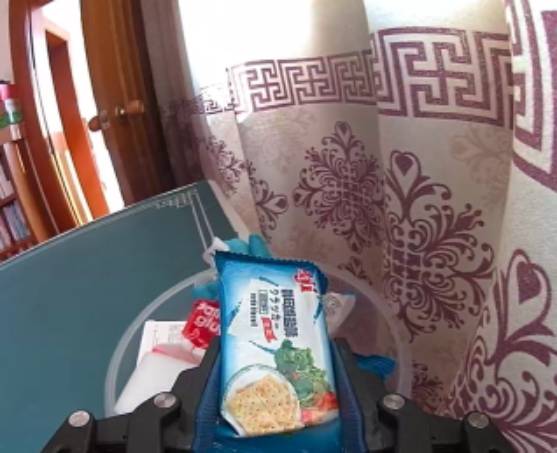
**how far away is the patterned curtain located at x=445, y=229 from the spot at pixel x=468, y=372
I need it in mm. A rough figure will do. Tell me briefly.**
Straight line: 91mm.

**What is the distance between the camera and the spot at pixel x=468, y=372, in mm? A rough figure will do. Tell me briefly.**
Approximately 88mm.

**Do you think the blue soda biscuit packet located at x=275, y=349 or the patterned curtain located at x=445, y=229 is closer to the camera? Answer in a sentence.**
Pretty sure it's the blue soda biscuit packet.

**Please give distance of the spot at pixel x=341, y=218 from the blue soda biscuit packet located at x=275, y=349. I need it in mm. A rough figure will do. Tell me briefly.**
Best guess: 250mm.

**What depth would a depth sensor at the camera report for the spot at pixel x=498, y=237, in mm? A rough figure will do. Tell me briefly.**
Maybe 131mm.

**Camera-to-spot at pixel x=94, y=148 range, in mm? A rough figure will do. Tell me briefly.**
Estimated at 2366mm.

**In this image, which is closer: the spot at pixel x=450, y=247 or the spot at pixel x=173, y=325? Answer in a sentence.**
The spot at pixel x=450, y=247 sits closer.

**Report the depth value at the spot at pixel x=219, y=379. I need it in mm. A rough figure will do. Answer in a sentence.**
It's about 91mm away.

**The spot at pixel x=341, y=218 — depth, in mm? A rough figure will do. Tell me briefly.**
Looks like 335mm.

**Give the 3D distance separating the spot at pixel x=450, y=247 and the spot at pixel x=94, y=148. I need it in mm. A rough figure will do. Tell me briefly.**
About 2986mm.

